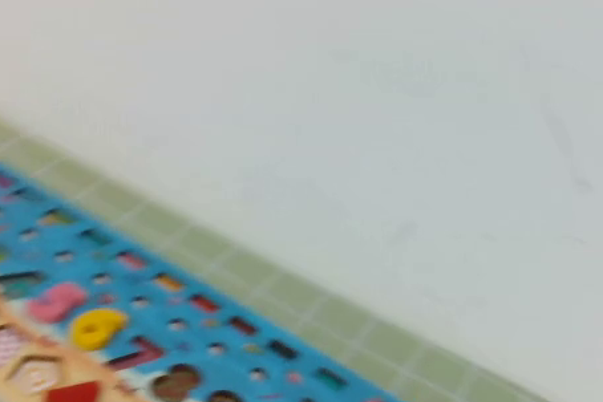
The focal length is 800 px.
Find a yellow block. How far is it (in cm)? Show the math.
Location: (94, 328)
Opposite edges: (76, 345), (113, 309)
Size in pixels = √((113 - 76)² + (345 - 309)²) = 52 px
Actual size ≈ 4.1 cm
Depth = focal length · actual size / size in pixels = 800 · 4.1 / 52 = 63.1 cm
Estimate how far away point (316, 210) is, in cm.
69.8
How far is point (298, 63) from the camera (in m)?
0.646
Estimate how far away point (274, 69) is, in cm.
65.9
